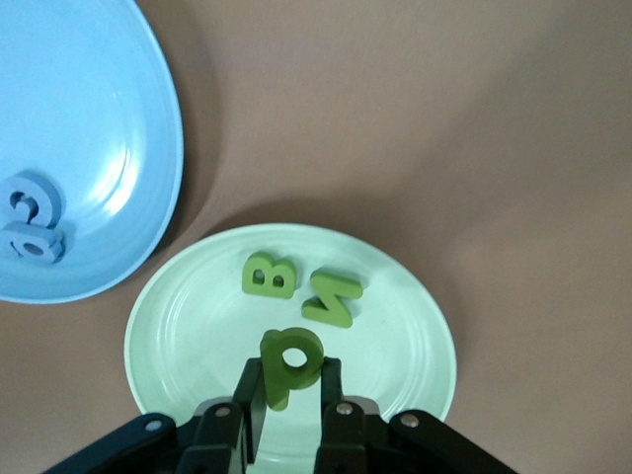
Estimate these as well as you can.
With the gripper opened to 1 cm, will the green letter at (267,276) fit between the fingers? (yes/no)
No.
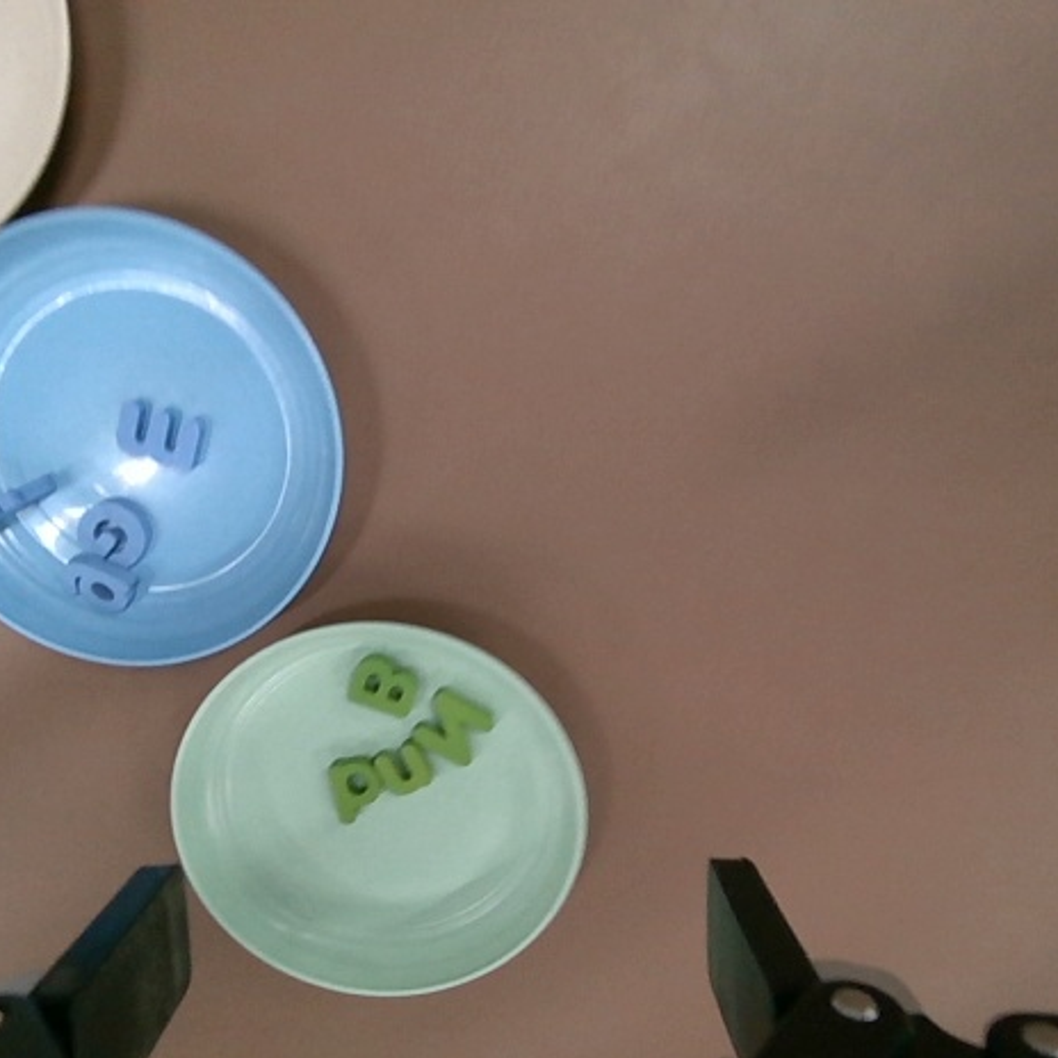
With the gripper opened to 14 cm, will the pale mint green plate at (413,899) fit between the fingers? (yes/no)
No.
